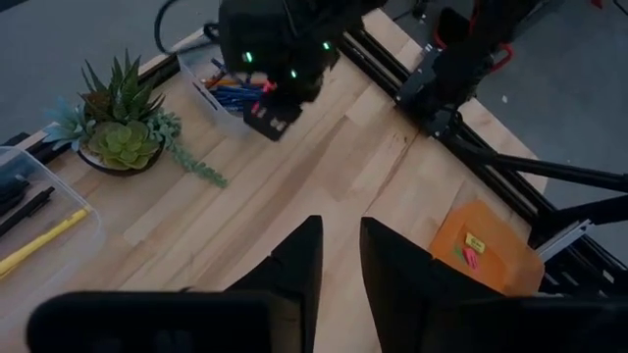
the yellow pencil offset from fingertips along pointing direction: 20.9cm
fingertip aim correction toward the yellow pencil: left by 35.0cm; down by 15.0cm
